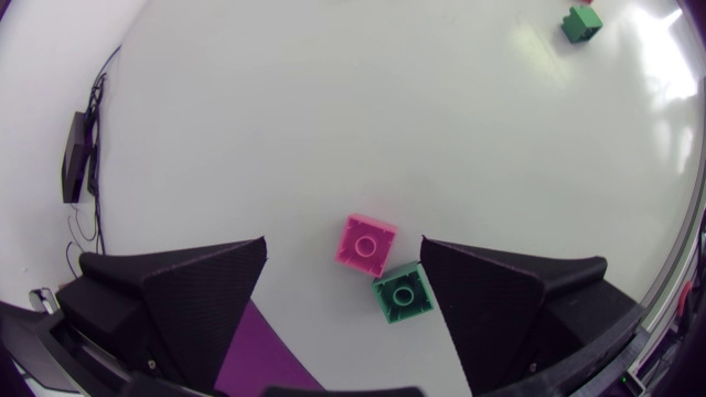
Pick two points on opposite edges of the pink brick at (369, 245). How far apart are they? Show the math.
True size ≈ 3.1 cm
Edge pixels: (342, 236), (388, 252)
Apparent size = √((388 - 342)² + (252 - 236)²) = 49 px
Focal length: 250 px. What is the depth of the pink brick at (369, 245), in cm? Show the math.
Distance from the camera = focal length · true size / apparent size = 250 · 3.1 / 49 = 15.8 cm
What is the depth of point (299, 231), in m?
0.188
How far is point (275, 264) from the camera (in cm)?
19.4
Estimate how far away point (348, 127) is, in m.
0.179
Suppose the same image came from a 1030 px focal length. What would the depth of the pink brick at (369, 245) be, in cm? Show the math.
Distance from the camera = focal length · true size / apparent size = 1030 · 3.1 / 49 = 65.2 cm
